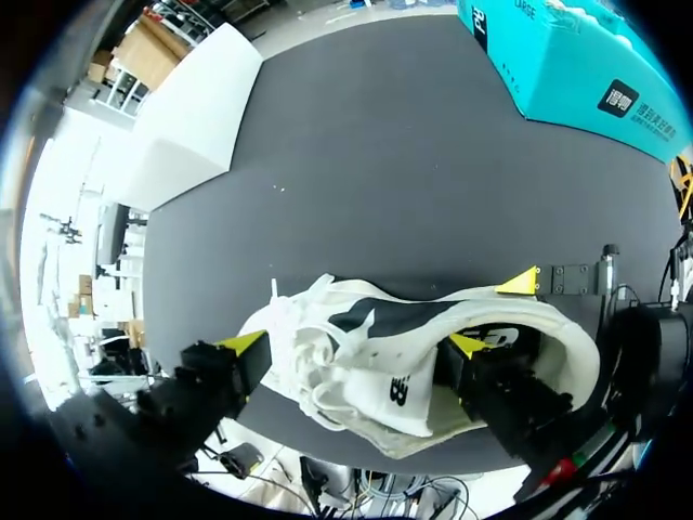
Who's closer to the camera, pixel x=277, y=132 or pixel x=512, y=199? pixel x=512, y=199
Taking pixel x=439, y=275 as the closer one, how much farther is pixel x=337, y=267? 1.3 in
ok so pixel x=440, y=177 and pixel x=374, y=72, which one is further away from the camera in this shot pixel x=374, y=72
